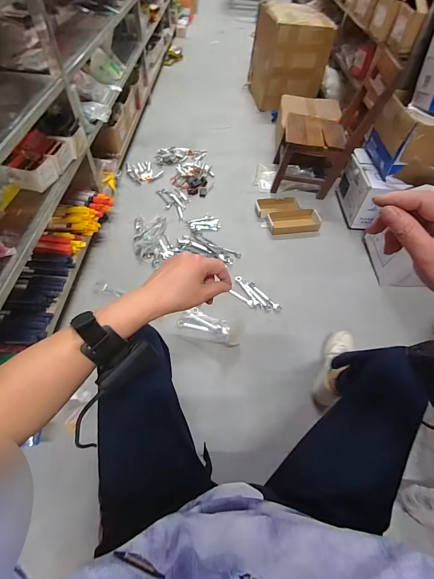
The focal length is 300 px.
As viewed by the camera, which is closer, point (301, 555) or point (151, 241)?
point (301, 555)

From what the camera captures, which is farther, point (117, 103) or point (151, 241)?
point (117, 103)

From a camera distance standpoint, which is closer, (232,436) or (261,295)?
(232,436)

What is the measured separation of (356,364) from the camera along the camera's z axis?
0.545 meters

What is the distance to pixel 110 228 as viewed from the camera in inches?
49.00

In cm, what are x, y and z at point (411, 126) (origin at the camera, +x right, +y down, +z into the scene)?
(68.9, -57.9, 101.0)

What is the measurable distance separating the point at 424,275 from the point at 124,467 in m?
0.486

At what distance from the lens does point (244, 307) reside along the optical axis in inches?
41.44

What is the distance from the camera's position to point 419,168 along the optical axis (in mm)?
978

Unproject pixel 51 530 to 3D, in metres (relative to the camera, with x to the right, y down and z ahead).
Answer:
(-0.409, 0.595, 0.789)

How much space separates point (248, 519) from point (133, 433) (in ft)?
0.837

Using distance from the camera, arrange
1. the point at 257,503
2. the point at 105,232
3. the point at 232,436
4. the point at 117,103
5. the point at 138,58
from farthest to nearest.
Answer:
the point at 138,58 > the point at 117,103 > the point at 105,232 > the point at 232,436 > the point at 257,503

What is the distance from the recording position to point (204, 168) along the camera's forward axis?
1.497 meters

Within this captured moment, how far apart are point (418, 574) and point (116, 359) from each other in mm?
298

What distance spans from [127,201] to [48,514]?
1103mm

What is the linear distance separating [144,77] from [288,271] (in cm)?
147.5

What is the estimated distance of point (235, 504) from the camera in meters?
0.375

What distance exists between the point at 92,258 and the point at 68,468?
68.4 centimetres

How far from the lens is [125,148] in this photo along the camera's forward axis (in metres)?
1.460

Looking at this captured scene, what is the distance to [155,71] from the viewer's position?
207.8 cm

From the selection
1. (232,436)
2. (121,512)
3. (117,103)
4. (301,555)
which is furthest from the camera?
(117,103)

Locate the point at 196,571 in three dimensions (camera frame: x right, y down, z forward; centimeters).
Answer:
(-1.4, 19.8, 22.3)

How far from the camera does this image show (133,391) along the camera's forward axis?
0.483m
